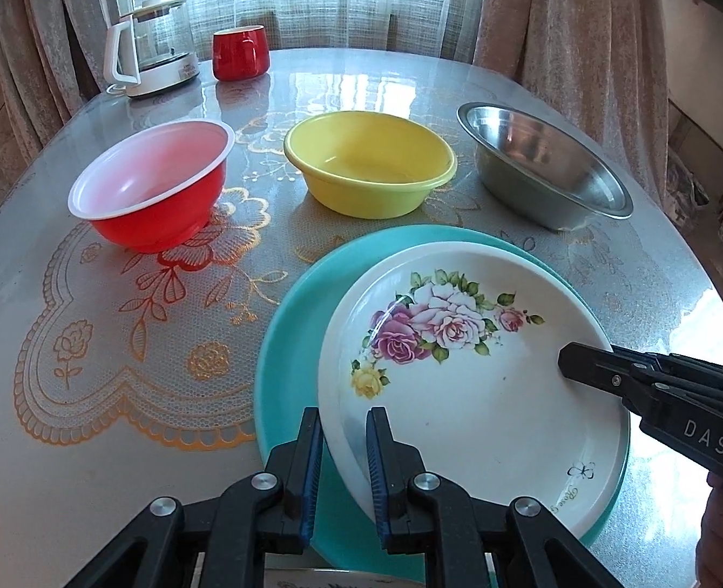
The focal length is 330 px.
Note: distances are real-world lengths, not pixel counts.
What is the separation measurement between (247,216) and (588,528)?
26.2 cm

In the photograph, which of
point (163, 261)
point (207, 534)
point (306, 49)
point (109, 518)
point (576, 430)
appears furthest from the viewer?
point (306, 49)

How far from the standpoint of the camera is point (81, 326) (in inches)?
5.84

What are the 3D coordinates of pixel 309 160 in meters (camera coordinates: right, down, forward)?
(-0.036, -0.098, 0.226)

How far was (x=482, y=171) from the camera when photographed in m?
0.258

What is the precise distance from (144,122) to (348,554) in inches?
19.26

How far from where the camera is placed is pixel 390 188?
0.587 ft

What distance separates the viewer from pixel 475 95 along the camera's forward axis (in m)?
0.465

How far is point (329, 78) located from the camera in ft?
1.416

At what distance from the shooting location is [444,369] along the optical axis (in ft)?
0.504

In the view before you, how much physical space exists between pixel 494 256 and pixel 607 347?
0.081 m

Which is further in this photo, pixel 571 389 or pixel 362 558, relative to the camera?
pixel 571 389

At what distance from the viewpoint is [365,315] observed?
0.146 m

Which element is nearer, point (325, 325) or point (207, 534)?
point (207, 534)

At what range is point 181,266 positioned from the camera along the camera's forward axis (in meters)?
0.182

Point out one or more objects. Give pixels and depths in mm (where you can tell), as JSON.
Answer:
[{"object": "red bowl", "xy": [156, 190]}, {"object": "yellow bowl", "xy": [372, 168], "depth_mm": 255}, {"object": "steel bowl", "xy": [545, 168], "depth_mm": 283}, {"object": "turquoise plate", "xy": [291, 331], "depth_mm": 152}, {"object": "floral plate", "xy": [480, 385], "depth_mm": 151}, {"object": "round table", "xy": [75, 439], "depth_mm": 109}]

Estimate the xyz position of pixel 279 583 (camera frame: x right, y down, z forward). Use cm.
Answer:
(-2.3, 8.4, 6.7)

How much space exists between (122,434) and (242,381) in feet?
0.227
